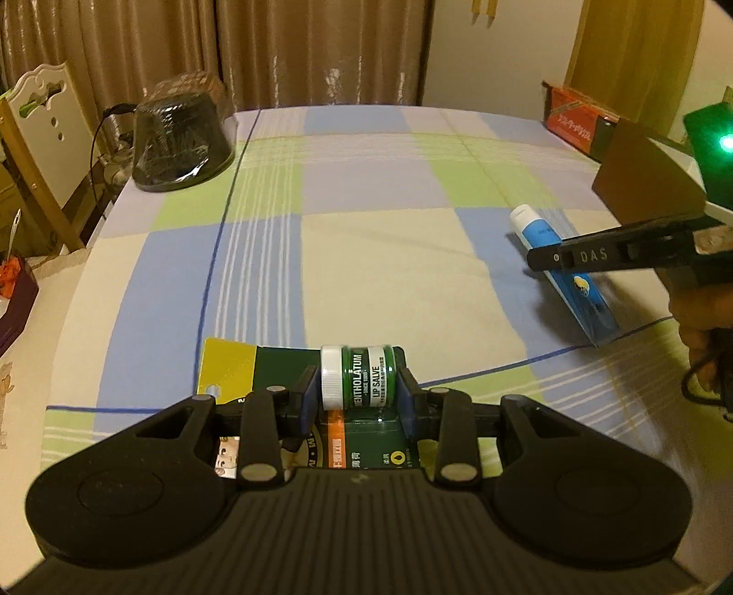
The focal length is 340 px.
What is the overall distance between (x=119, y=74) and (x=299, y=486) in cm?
148.9

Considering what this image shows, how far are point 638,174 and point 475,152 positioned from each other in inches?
8.46

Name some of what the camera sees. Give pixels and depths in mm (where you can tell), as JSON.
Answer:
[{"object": "blue hand cream tube", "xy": [568, 279]}, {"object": "lip salve jar", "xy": [356, 375], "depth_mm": 136}, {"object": "brown box", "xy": [646, 183]}]

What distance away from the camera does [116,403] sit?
16.6 cm

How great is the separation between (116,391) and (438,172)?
14.13 inches

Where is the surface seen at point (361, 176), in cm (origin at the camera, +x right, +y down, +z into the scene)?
(0.1, -11.8, 33.4)

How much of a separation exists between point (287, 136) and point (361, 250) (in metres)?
0.225

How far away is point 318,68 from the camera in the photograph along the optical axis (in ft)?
3.685

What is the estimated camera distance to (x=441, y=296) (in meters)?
0.238

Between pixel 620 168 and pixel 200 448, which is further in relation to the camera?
pixel 620 168

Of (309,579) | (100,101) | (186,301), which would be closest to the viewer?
(309,579)

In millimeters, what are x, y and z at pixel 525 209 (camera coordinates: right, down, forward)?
(149, -74, 275)

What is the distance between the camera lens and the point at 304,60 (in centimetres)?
109.2

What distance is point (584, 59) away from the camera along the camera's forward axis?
1.496 ft

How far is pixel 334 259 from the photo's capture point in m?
0.256

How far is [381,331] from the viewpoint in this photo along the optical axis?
0.218m

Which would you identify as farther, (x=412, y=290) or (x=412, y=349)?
(x=412, y=290)

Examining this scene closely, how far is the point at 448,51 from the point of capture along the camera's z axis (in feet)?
3.070
